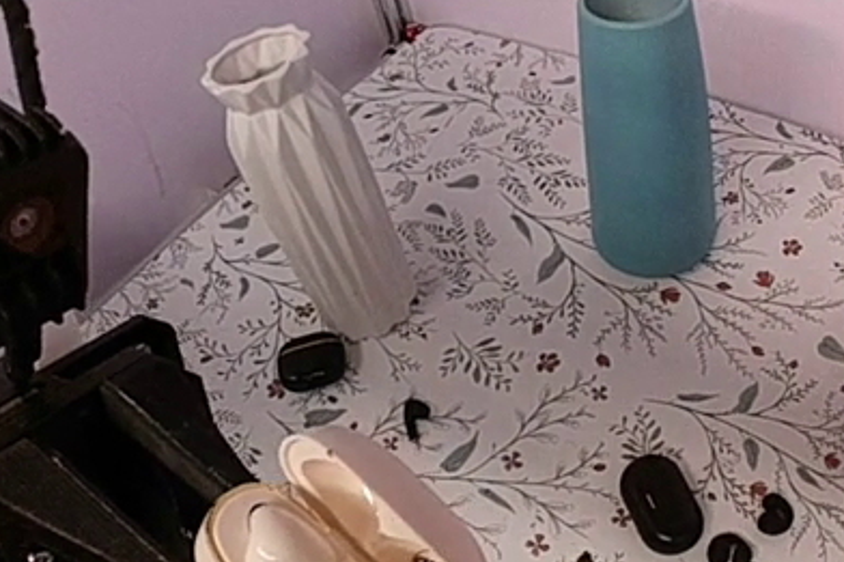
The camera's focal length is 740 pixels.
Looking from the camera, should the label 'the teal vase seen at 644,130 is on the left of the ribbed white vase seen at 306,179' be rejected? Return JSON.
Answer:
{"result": "yes"}
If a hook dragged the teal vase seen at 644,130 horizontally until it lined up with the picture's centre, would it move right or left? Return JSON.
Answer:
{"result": "left"}
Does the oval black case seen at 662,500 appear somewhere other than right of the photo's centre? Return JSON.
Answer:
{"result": "no"}
